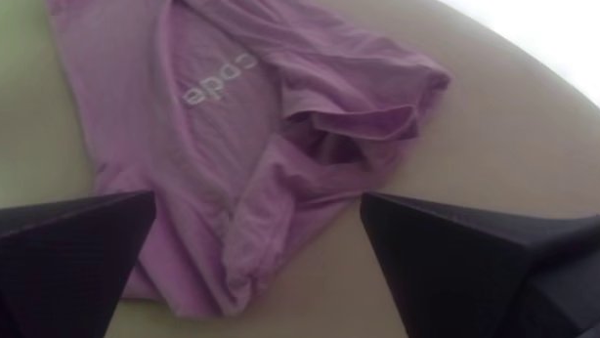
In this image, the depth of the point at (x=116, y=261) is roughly 8 cm.
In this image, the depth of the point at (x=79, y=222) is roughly 6 cm.
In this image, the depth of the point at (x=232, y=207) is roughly 26 cm.
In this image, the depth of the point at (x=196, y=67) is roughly 33 cm.
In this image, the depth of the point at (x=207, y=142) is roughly 29 cm.
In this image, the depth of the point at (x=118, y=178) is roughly 26 cm.
